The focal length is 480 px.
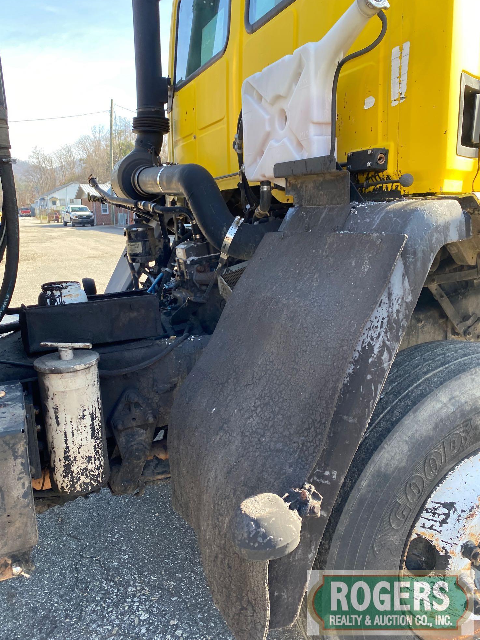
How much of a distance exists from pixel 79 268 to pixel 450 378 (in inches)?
487

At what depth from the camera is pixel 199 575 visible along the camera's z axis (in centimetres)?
229

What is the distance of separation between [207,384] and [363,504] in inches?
25.0

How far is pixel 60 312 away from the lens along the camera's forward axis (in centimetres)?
187

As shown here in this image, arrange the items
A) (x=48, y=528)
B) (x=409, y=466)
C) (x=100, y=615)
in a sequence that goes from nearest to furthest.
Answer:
(x=409, y=466), (x=100, y=615), (x=48, y=528)

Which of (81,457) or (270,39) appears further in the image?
(270,39)

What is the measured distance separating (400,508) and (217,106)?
2297mm

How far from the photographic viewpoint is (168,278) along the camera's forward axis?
10.3ft

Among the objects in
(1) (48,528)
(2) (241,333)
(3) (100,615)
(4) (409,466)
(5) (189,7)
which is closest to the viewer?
(4) (409,466)

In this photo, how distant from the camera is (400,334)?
4.23 feet

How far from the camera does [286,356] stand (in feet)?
4.69

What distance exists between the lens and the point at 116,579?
2263 millimetres

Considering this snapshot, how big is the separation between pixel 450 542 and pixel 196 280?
1673 millimetres

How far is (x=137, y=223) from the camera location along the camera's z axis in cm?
355

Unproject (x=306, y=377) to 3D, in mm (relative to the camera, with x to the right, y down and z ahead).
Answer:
(187, 160, 1330)

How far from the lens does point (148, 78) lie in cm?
336

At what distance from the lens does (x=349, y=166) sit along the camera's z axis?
5.80 feet

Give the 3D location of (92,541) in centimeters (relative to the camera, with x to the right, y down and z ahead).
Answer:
(-78, 118, 253)

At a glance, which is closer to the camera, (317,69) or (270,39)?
(317,69)

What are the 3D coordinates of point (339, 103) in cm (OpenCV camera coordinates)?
(39, -86, 188)

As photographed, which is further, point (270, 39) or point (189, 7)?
point (189, 7)

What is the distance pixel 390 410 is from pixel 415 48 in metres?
1.19

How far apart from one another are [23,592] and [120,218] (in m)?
42.5
